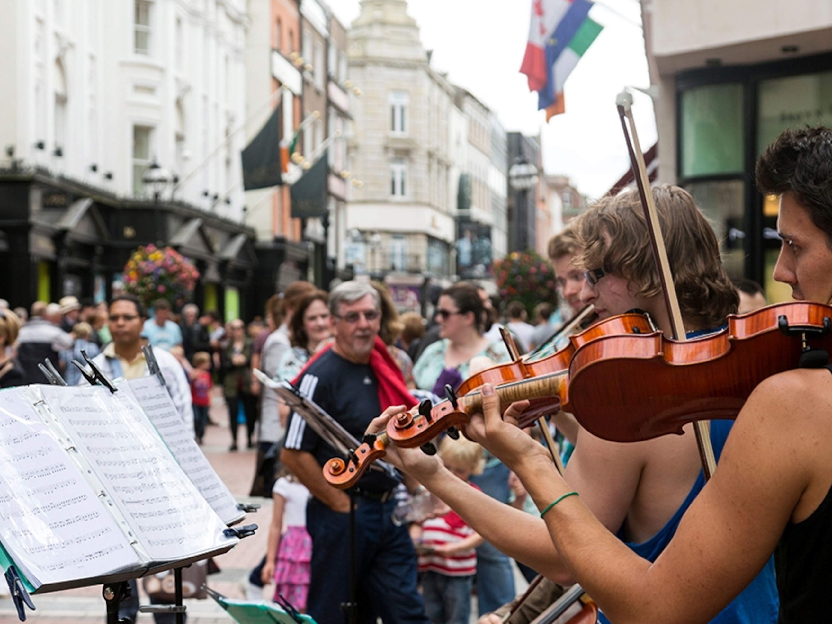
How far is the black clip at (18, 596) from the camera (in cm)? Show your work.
Opposite edges: (11, 564), (34, 610)
Real size ≈ 10.1 cm
Size in the image = √((34 - 11)² + (610 - 564)²) = 51 px
Focal length ≈ 1130 px
Depth = focal length · real size / size in the image = 1130 · 10.1 / 51 = 223.8 cm
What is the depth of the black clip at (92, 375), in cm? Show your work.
Opposite edges: (80, 350), (115, 392)
Real size ≈ 13.7 cm
Size in the image = √((115 - 80)² + (392 - 350)²) = 55 px
Depth = focal length · real size / size in the image = 1130 · 13.7 / 55 = 281.5 cm
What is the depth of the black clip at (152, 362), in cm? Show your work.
Opposite edges: (145, 344), (161, 385)
Real size ≈ 12.4 cm
Size in the image = √((161 - 145)² + (385 - 344)²) = 44 px
Depth = focal length · real size / size in the image = 1130 · 12.4 / 44 = 318.5 cm
